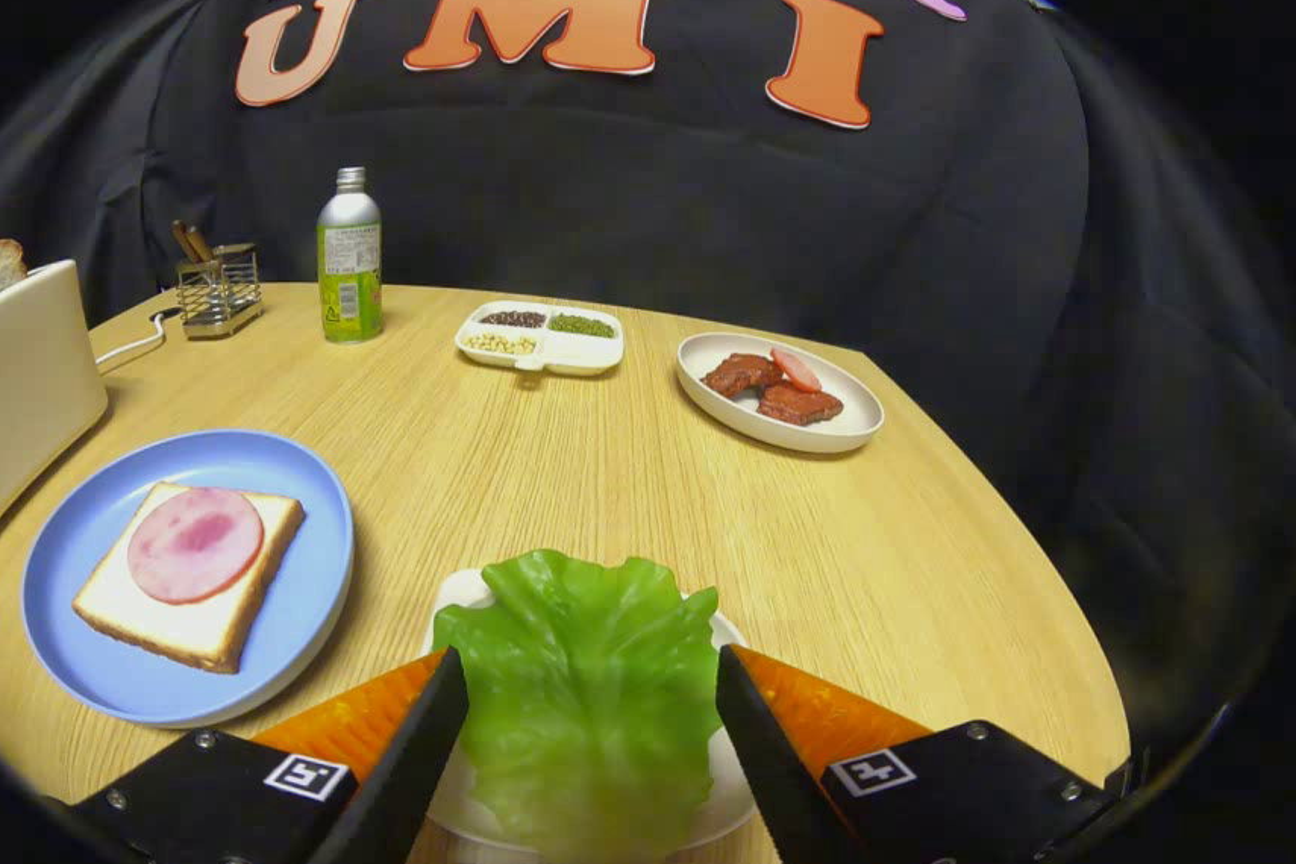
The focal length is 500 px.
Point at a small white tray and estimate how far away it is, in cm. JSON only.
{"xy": [570, 352], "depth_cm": 44.2}
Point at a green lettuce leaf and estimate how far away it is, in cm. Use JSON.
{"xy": [584, 652], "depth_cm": 15.8}
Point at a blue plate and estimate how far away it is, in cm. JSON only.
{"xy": [273, 473], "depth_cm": 24.3}
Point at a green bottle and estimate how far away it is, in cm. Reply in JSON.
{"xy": [347, 220], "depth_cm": 36.5}
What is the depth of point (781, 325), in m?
0.693
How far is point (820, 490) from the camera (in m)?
0.334
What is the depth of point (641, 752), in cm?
13.1
